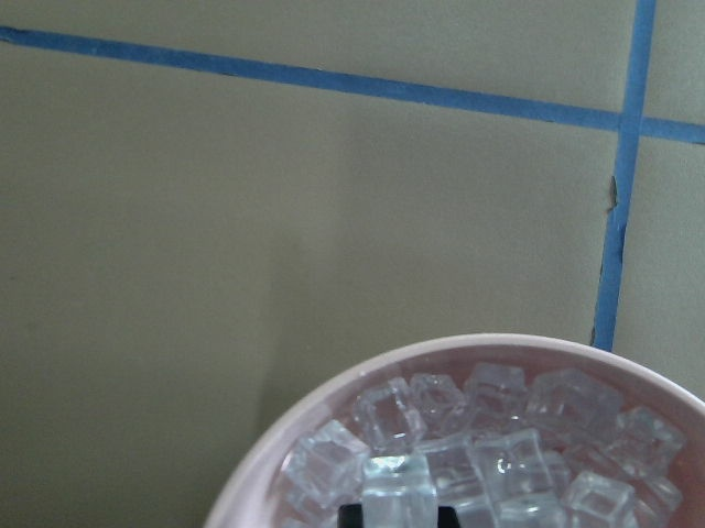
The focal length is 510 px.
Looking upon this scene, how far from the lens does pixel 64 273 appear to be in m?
0.274

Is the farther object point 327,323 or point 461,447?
point 327,323

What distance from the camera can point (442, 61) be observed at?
27.1 centimetres

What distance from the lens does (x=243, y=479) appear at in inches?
6.31

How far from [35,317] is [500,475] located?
24.5cm

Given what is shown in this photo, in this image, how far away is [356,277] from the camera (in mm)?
264

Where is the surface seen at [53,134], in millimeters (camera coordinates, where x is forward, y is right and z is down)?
(281, -166, -71)

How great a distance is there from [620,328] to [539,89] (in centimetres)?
12.9

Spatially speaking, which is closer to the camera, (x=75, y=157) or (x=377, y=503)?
(x=377, y=503)

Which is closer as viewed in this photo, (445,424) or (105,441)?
(445,424)

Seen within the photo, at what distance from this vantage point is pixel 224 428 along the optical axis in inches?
10.27

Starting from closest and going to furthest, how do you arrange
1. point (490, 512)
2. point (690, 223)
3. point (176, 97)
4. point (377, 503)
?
point (377, 503)
point (490, 512)
point (690, 223)
point (176, 97)

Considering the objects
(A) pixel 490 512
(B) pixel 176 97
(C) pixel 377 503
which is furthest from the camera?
(B) pixel 176 97

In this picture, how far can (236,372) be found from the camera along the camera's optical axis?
263mm

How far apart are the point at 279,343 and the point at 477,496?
120 millimetres

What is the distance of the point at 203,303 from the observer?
267mm

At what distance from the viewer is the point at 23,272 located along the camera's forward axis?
0.275 metres

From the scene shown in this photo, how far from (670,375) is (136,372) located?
27.1cm

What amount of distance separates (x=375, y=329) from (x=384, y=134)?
103mm

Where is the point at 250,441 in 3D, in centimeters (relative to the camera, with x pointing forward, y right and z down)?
(26.0, -5.3, 9.2)

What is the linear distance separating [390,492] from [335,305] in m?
0.121

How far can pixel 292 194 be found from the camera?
270 mm

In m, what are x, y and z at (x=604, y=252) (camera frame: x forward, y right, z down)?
(0.257, 0.126, -0.005)
